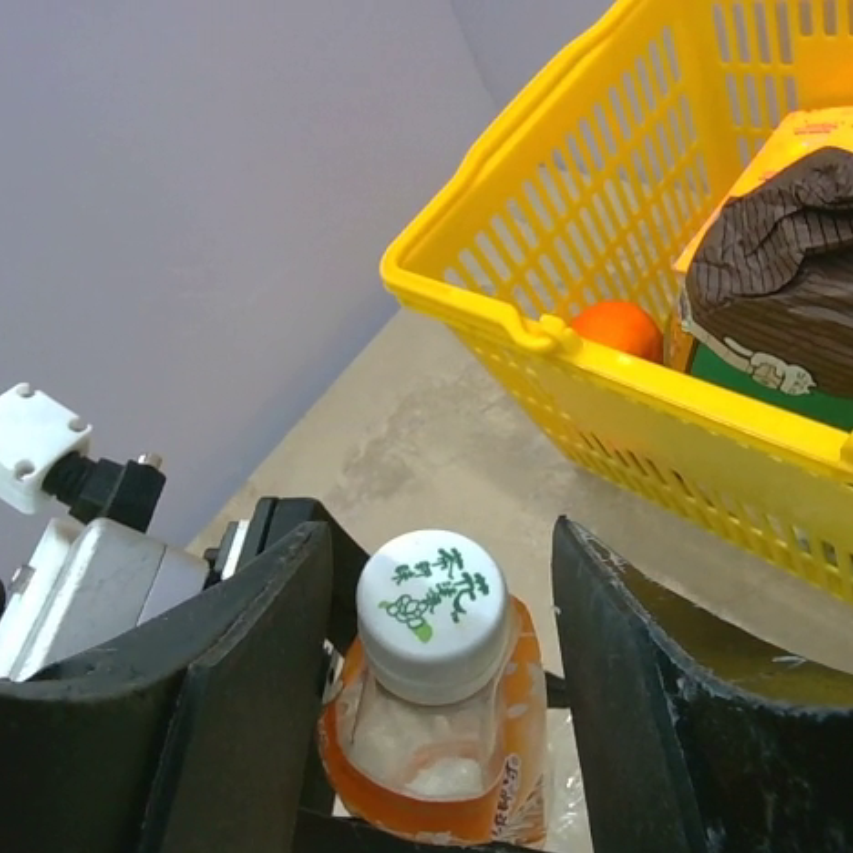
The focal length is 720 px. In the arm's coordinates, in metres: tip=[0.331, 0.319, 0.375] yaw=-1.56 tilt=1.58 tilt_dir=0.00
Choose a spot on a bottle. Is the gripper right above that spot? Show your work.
Bottle: at (432, 737)
Going straight down, the gripper lands at: (437, 534)
Gap right in the image ≈ -0.018 m
Gap up in the image ≈ -0.029 m
Image right, in the arm's axes = (cos(yaw), sin(yaw)) = (cos(-1.56), sin(-1.56)) = (0.011, -1.000)
Image up, in the arm's axes = (-sin(yaw), cos(yaw)) = (1.000, 0.011)
Move = gap right · image right + gap up · image up = -0.018 · (0.011, -1.000) + (-0.029) · (1.000, 0.011) = (-0.029, 0.018) m
New position = tip + move = (0.331, 0.319) + (-0.029, 0.018) = (0.302, 0.337) m
Distance to move = √((-0.029)² + 0.018²) = 0.034 m
Lined up (within 0.02 m)? 0.034 ≥ 0.02, so no
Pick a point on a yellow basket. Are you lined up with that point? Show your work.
Yellow basket: at (573, 205)
Going straight down, the gripper lands at: (437, 534)
Gap right in the image ≈ 0.017 m
Gap up in the image ≈ 0.365 m
Image right, in the arm's axes = (cos(yaw), sin(yaw)) = (cos(-1.56), sin(-1.56)) = (0.011, -1.000)
Image up, in the arm's axes = (-sin(yaw), cos(yaw)) = (1.000, 0.011)
Move = gap right · image right + gap up · image up = 0.017 · (0.011, -1.000) + 0.365 · (1.000, 0.011) = (0.365, -0.013) m
New position = tip + move = (0.331, 0.319) + (0.365, -0.013) = (0.696, 0.306) m
Distance to move = √(0.365² + (-0.013)²) = 0.365 m
Lined up (within 0.02 m)? 0.365 ≥ 0.02, so no
